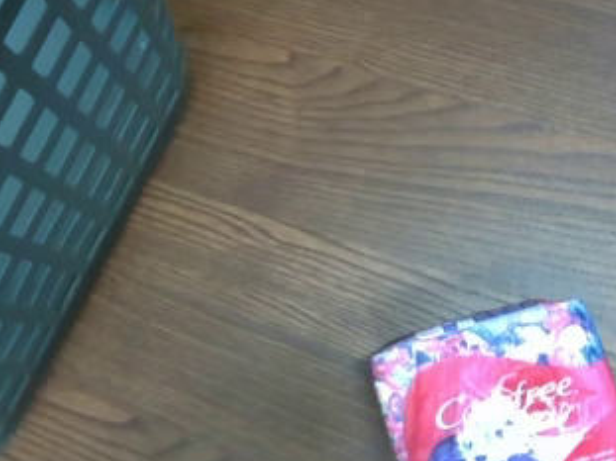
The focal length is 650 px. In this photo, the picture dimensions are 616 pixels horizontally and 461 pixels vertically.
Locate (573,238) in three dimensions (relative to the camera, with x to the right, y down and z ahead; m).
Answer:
(0.174, 0.006, 0.424)

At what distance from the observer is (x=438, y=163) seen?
0.448m

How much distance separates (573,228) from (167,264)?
27.9 cm

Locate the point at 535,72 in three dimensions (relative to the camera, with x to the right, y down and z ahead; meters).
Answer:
(0.157, -0.109, 0.453)

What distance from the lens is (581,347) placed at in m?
0.355

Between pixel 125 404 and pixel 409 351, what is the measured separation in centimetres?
20.6

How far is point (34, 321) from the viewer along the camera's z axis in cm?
38.5

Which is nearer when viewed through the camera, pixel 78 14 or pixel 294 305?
pixel 78 14

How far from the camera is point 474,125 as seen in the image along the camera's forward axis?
1.479 ft

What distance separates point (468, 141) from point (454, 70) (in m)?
0.054

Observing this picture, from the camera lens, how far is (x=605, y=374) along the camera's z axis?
1.162 feet

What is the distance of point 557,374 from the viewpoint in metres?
0.352

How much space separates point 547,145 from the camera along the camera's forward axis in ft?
1.445

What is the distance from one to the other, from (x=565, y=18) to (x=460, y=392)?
27.6 cm

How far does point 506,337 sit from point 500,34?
22.3 centimetres

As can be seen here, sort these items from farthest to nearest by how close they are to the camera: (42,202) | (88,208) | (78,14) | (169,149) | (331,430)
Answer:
1. (169,149)
2. (331,430)
3. (88,208)
4. (42,202)
5. (78,14)

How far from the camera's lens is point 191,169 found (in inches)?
18.67

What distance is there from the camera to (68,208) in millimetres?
362

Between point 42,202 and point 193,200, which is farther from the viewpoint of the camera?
point 193,200

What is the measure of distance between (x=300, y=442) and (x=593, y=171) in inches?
10.47

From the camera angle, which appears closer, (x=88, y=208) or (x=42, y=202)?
(x=42, y=202)

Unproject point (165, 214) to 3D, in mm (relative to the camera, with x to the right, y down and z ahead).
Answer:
(-104, -11, 469)

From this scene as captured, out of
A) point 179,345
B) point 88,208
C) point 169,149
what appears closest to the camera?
point 88,208
